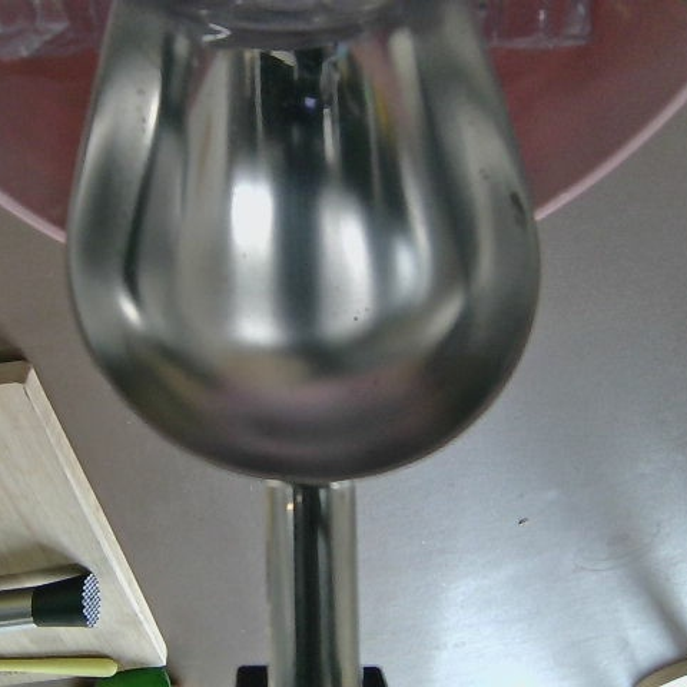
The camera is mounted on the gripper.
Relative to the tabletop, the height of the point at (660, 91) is three inches.
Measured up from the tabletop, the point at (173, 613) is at zero inches.
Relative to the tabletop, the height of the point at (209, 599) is zero inches.
